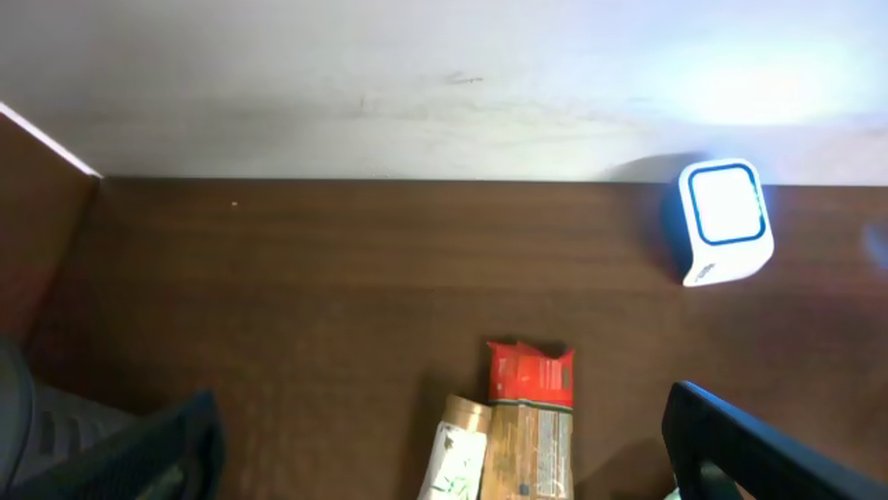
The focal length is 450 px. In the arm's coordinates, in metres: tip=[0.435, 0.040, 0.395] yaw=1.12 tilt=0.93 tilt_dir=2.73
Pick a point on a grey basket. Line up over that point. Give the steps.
Grey basket: pixel (53, 422)
Going straight down, the gripper lands at: (461, 467)
Error right in the image ≈ -0.239 m
Error up in the image ≈ 0.016 m
Image right, in the arm's axes = (cos(yaw), sin(yaw)) = (cos(1.12), sin(1.12)) = (0.436, 0.900)
Image up, in the arm's axes = (-sin(yaw), cos(yaw)) = (-0.900, 0.436)
Move = error right · image right + error up · image up = -0.239 · (0.436, 0.900) + 0.016 · (-0.900, 0.436) = (-0.119, -0.208) m
Target = tip + move = (0.435, 0.040) + (-0.119, -0.208) = (0.316, -0.168) m
Distance to move = √((-0.119)² + (-0.208)²) = 0.240 m
Lined up before moving (within 0.02 m)? 0.240 ≥ 0.02, so no
